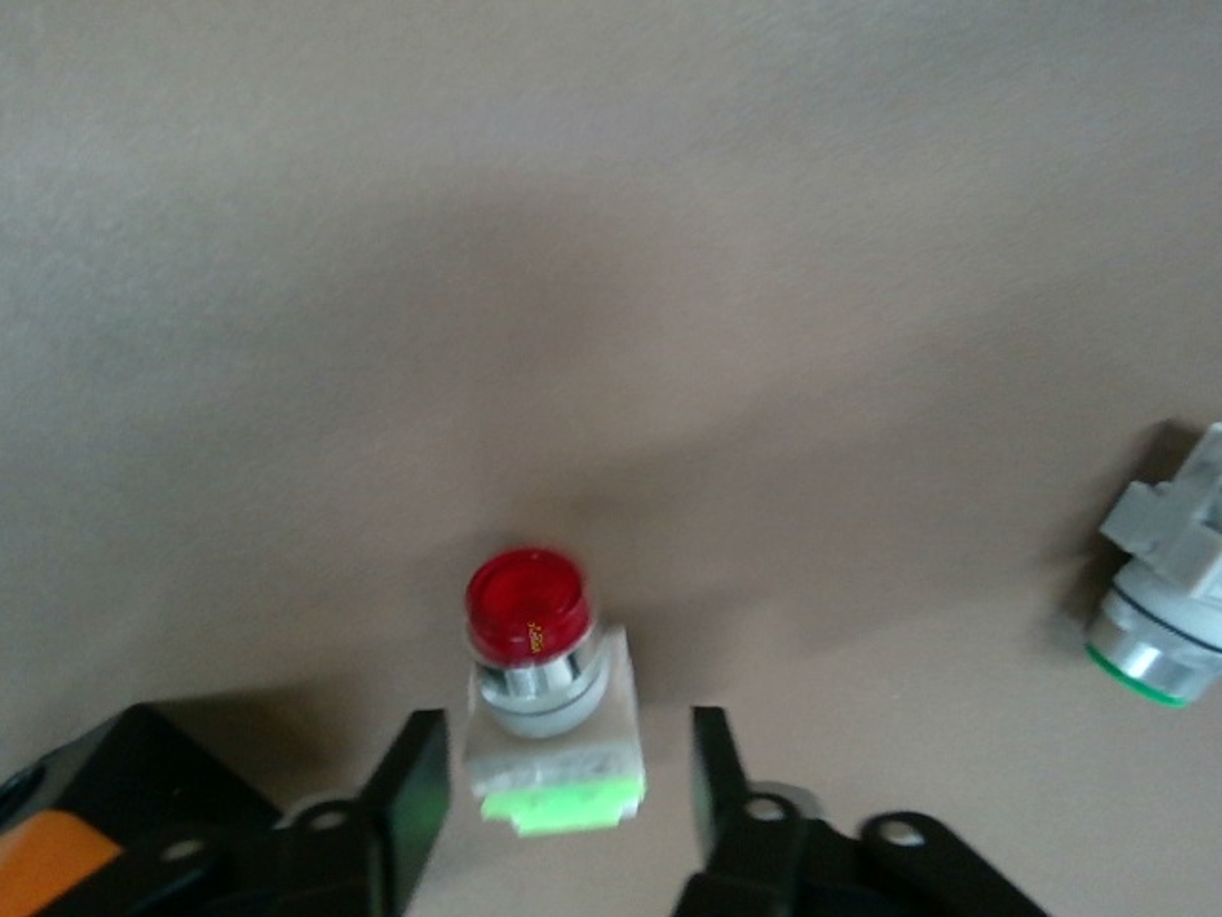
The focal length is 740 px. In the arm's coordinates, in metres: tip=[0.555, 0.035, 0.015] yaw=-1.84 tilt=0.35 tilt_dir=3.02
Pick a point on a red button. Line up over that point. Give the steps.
Red button: at (527, 610)
Spot straight below the gripper: (570, 746)
Offset right in the image ≈ -0.007 m
Offset up in the image ≈ 0.036 m
Image right, in the arm's axes = (cos(yaw), sin(yaw)) = (cos(-1.84), sin(-1.84)) = (-0.266, -0.964)
Image up, in the arm's axes = (-sin(yaw), cos(yaw)) = (0.964, -0.266)
Move = offset right * image right + offset up * image up = -0.007 * (-0.266, -0.964) + 0.036 * (0.964, -0.266) = (0.037, -0.003) m
Goal = tip + move = (0.555, 0.035) + (0.037, -0.003) = (0.592, 0.032) m
Distance to move = sqrt(0.037^2 + (-0.003)^2) = 0.037 m
Already lined up (within 0.02 m)? 0.037 >= 0.02, so no
